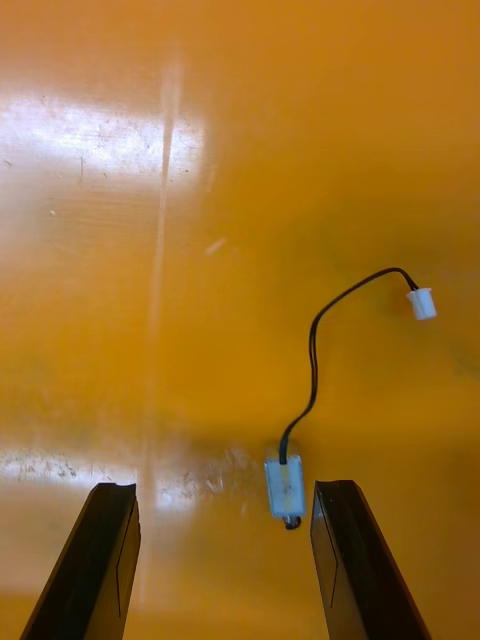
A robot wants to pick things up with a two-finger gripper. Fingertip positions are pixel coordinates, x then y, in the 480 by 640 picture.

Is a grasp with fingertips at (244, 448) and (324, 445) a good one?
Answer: Yes

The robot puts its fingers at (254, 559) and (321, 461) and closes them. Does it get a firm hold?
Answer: No

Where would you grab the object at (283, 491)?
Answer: [[233, 472], [337, 468]]

